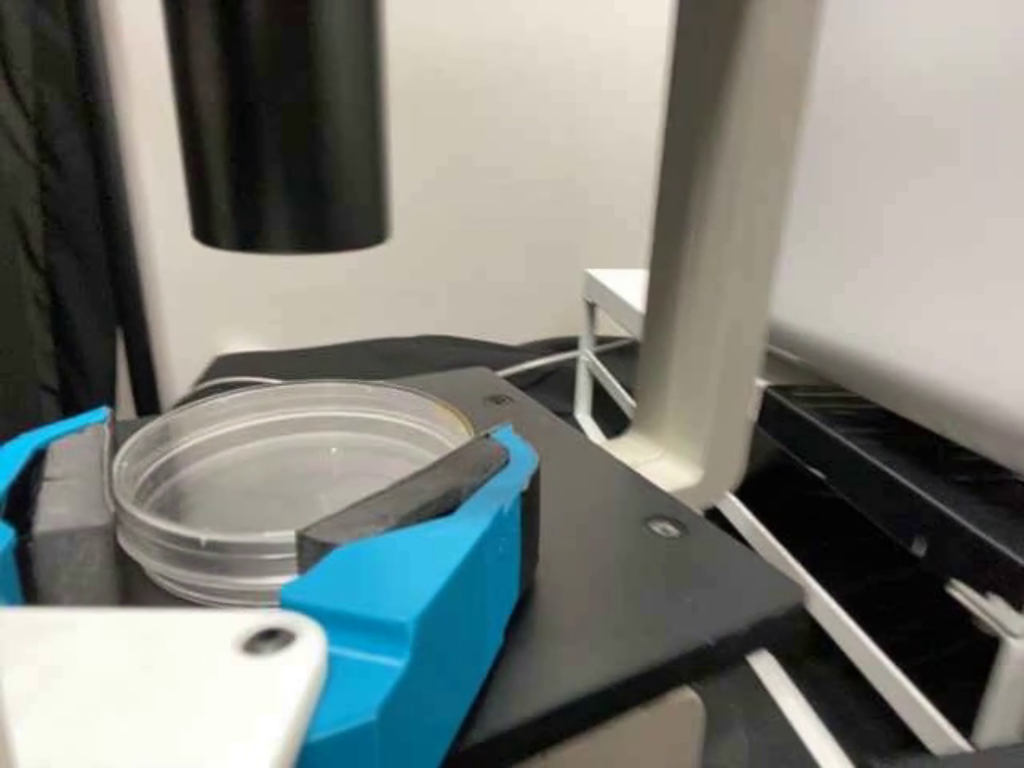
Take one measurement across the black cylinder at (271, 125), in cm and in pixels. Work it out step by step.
Real size ≈ 3.9 cm
Opposite edges: (180, 130), (383, 121)
Apparent size = sqrt((383 - 180)^2 + (130 - 121)^2) = 203 px
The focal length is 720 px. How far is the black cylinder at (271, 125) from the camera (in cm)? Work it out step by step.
Depth = focal length * real size / apparent size = 720 * 3.9 / 203 = 13.8 cm
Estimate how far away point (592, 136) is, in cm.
85.2
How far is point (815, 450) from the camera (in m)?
0.320
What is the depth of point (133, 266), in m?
0.783
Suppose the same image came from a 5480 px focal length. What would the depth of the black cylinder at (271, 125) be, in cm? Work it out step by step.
Depth = focal length * real size / apparent size = 5480 * 3.9 / 203 = 105.3 cm
